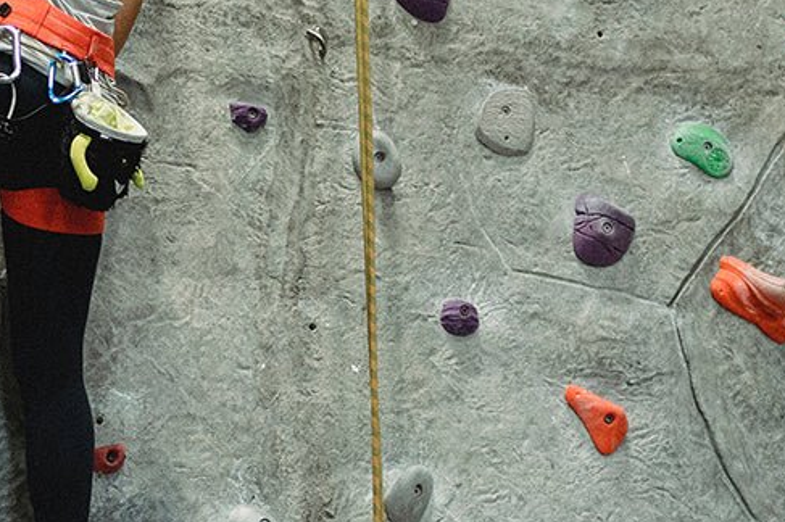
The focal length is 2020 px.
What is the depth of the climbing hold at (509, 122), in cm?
329.3
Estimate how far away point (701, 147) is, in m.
3.40
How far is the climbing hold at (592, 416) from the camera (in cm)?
320.3
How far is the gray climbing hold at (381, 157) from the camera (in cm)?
318.8
